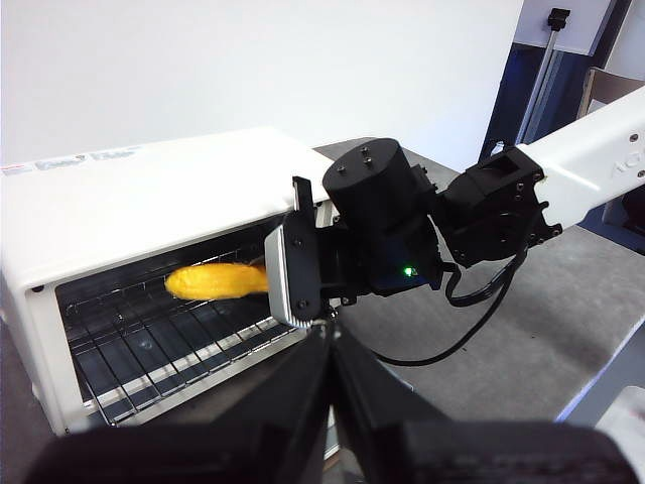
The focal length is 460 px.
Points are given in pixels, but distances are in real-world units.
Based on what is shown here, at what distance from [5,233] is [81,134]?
45.5 centimetres

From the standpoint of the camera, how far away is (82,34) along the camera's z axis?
26.32 inches

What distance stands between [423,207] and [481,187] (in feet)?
0.136

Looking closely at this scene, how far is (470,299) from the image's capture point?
37.4 cm

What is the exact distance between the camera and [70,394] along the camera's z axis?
362mm

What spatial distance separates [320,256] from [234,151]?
9.70 inches

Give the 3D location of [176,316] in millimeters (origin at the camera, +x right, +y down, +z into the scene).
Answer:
(-184, 88, 552)

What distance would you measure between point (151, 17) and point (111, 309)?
466 millimetres

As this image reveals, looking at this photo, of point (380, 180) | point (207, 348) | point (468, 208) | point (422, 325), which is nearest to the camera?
point (380, 180)

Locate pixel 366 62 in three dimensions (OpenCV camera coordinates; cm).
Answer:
(8.5, -42.5, 107.8)

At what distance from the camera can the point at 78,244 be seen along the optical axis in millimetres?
345

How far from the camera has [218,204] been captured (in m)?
0.421

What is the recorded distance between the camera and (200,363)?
0.503 meters

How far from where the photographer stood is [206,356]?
0.509 m

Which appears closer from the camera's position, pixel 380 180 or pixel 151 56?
pixel 380 180

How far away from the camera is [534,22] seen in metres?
1.538

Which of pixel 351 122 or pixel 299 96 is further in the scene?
pixel 351 122

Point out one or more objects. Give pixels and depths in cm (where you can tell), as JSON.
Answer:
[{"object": "corn", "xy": [214, 280]}, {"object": "oven", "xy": [131, 193], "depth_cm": 42.0}]
